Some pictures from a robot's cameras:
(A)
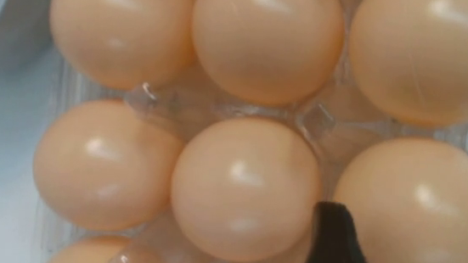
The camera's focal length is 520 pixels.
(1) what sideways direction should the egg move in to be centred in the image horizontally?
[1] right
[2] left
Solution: 1
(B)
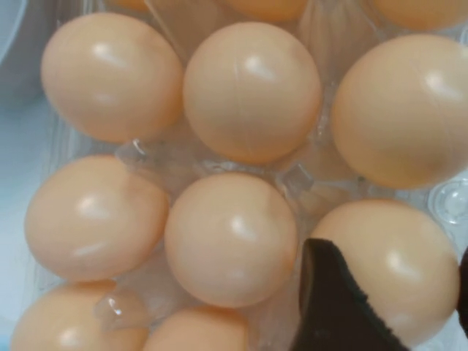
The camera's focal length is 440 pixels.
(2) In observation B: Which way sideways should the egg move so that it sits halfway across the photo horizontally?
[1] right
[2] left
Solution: 1
